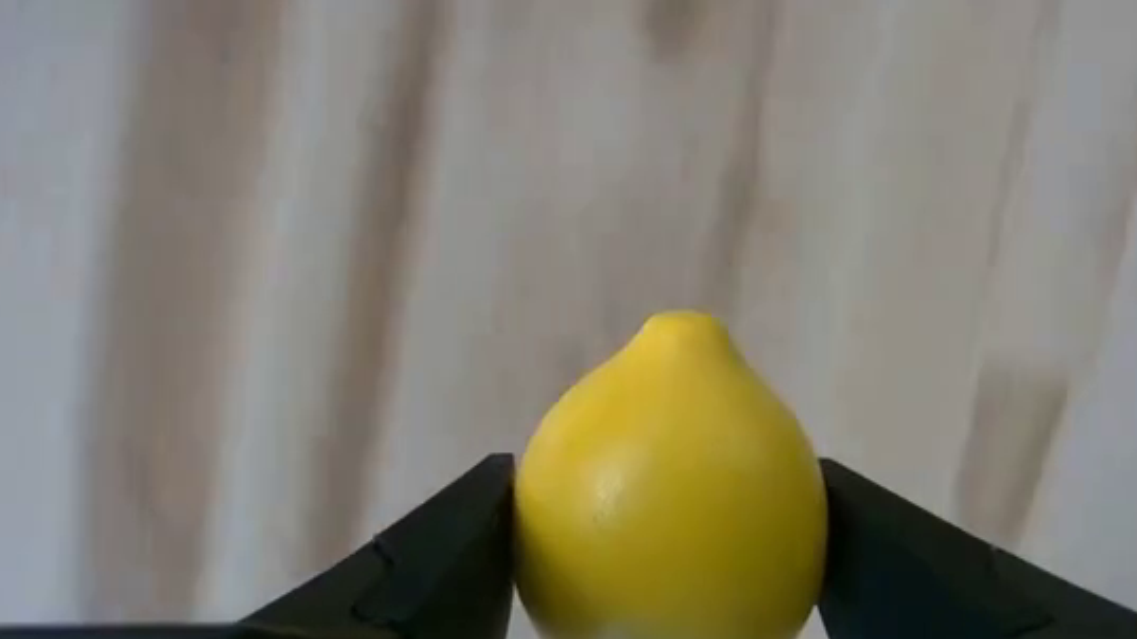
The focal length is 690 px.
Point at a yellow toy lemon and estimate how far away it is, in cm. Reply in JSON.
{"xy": [670, 483], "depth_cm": 8.3}
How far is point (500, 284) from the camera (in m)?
0.20
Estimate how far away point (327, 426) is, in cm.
20.1
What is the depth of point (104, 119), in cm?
19.0
